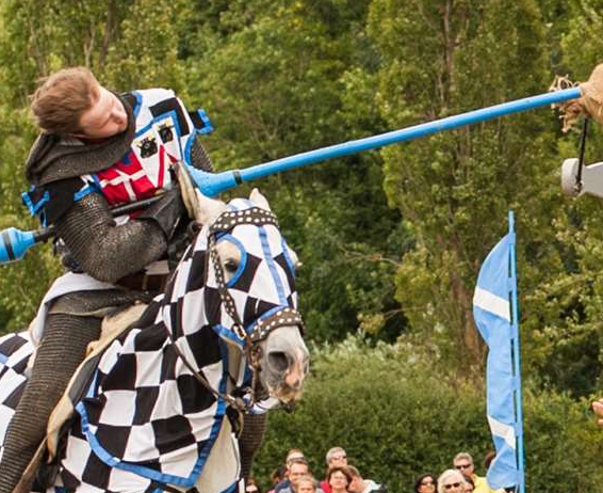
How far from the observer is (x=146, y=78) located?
1345 inches

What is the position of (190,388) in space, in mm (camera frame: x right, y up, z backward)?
(-445, -569, -8582)

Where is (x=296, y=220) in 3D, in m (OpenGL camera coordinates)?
(-0.10, 0.56, -46.15)

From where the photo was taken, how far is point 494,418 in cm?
1850

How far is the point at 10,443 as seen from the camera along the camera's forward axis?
891cm

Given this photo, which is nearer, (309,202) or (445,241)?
(445,241)

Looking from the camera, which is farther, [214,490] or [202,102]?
[202,102]

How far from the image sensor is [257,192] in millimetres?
8950

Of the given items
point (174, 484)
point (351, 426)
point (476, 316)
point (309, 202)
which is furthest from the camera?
point (309, 202)

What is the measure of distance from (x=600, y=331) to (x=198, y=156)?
23.8 meters

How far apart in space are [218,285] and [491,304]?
11044mm

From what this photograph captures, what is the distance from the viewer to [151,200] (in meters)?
9.27

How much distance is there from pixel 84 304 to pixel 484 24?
26.6 metres

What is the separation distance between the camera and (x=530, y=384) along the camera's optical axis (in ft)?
114

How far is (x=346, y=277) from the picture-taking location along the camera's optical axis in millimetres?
45167

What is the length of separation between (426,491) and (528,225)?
14399 mm

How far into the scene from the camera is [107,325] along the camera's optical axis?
351 inches

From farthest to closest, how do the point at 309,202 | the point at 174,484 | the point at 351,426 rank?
1. the point at 309,202
2. the point at 351,426
3. the point at 174,484

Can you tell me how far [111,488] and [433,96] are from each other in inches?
1062

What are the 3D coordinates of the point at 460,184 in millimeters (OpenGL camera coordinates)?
(2563, 1005, -34467)

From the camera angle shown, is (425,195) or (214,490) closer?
(214,490)

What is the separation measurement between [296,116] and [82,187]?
3824cm

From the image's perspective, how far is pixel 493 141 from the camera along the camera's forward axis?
34.4 meters
